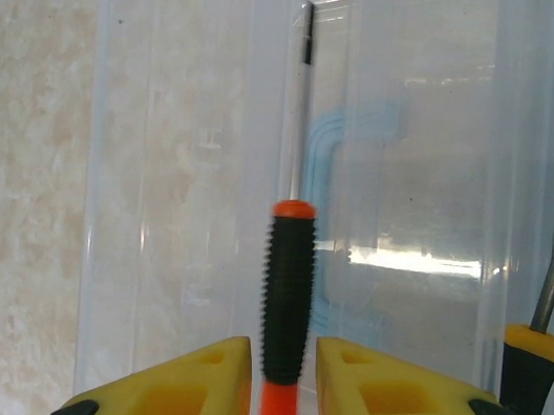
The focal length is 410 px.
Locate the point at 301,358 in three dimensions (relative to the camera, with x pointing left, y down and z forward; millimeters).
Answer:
(-7, 40, 109)

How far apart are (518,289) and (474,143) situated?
70 millimetres

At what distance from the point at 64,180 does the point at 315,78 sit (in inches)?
9.78

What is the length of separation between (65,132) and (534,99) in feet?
1.155

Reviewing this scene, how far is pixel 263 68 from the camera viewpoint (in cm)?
25.6

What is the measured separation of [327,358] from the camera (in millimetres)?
78

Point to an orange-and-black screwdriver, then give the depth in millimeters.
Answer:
[289, 292], 108 millimeters

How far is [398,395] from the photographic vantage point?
0.071 meters

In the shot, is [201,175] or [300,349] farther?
[201,175]

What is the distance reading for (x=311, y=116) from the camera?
23.9cm

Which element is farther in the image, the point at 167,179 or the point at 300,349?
the point at 167,179

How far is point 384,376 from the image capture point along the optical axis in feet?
0.235

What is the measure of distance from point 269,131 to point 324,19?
72 millimetres

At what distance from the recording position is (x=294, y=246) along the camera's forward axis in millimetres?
109

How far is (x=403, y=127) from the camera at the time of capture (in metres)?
0.212

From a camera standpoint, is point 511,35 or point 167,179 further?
point 167,179

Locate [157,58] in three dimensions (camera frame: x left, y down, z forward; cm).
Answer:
(8.8, -11.1, 30.4)

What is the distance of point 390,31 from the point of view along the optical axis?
8.47 inches
